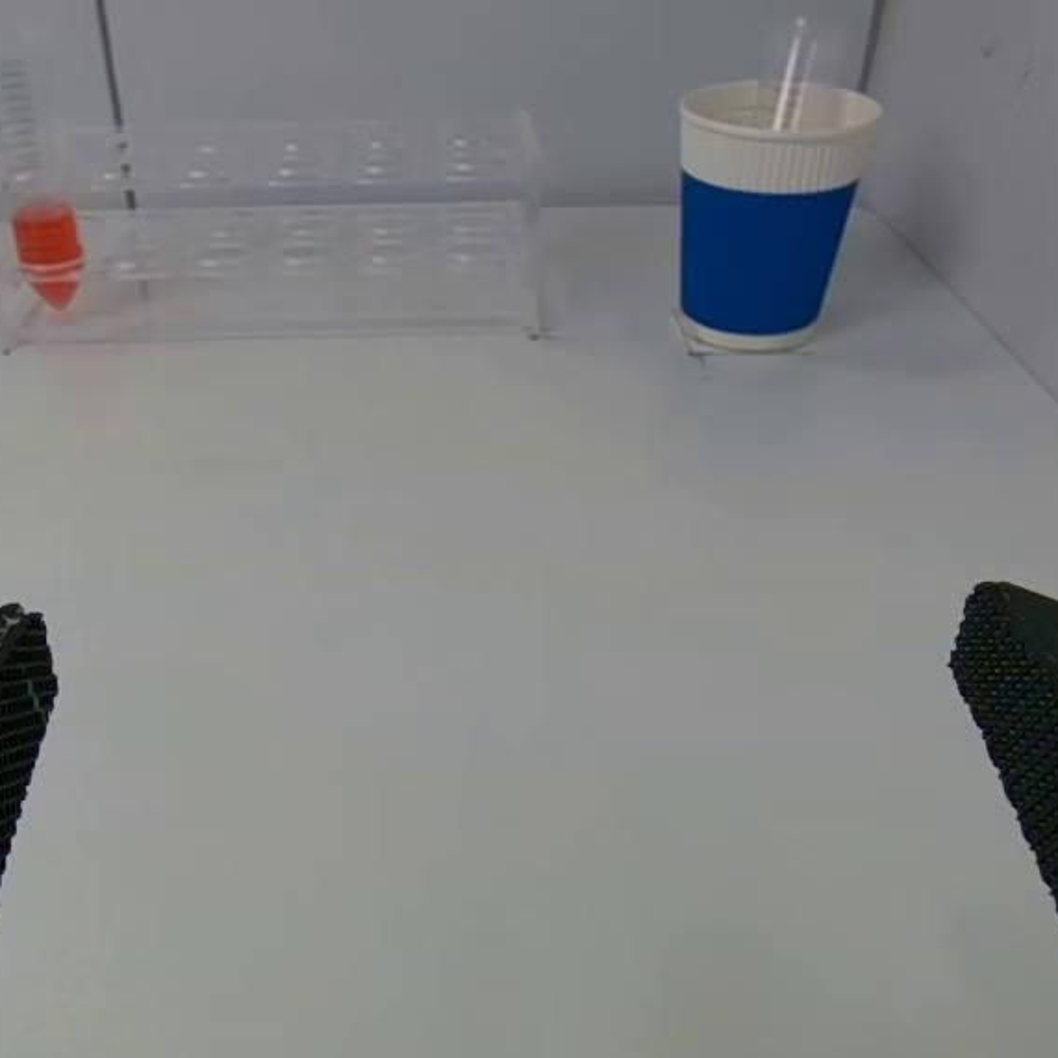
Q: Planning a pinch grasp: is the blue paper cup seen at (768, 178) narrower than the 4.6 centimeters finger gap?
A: no
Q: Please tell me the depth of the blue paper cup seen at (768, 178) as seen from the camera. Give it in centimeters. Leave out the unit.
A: 45.2
